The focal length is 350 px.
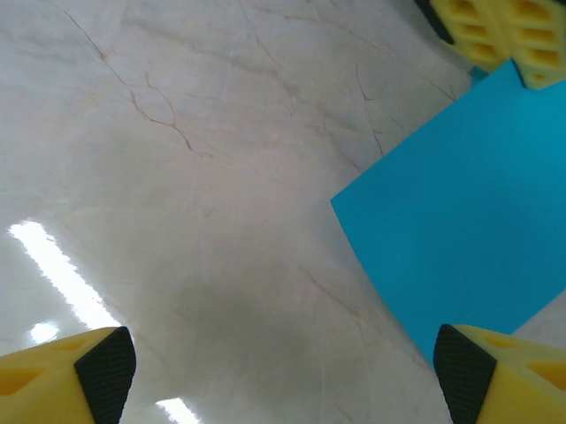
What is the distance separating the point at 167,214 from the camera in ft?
0.44

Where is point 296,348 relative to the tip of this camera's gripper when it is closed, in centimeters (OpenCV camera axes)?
(0.5, 1.7, 4.0)

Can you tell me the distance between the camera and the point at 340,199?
0.13 meters

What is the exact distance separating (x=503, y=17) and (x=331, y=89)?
0.06 metres

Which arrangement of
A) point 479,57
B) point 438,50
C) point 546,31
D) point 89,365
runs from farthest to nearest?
1. point 438,50
2. point 479,57
3. point 546,31
4. point 89,365

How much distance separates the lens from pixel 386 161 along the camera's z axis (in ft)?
0.43

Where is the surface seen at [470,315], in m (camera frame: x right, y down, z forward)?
(0.074, 0.040, 0.134)

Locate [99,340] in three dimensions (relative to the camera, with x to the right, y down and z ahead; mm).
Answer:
(-42, 30, 81)

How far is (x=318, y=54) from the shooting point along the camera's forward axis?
0.15m

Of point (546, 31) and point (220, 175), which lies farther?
point (220, 175)

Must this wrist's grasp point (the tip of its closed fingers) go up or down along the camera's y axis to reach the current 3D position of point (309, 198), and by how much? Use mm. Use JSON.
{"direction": "up", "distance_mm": 41}

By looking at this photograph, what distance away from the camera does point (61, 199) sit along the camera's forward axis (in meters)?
0.13

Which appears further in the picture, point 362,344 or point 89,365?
point 362,344

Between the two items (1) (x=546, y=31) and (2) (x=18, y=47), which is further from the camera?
(2) (x=18, y=47)

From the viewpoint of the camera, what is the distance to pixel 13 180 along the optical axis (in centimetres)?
13.1

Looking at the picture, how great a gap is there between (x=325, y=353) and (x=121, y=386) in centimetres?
7.4

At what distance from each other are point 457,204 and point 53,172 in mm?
155

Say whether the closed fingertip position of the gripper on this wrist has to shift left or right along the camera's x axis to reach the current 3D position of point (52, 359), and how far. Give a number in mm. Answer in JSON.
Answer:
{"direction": "left", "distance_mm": 49}

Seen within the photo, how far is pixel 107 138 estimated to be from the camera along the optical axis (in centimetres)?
13.5

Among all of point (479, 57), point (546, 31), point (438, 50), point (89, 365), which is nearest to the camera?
point (89, 365)

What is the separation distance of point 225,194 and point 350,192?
4.8cm

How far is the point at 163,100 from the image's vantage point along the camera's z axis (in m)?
0.14

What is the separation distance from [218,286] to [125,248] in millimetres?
38

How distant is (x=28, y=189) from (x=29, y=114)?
3.0 cm

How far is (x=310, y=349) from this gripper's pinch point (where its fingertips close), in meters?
0.04

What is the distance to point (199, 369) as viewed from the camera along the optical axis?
129 millimetres

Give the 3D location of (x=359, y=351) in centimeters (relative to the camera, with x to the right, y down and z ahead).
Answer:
(3.1, 5.4, 13.5)
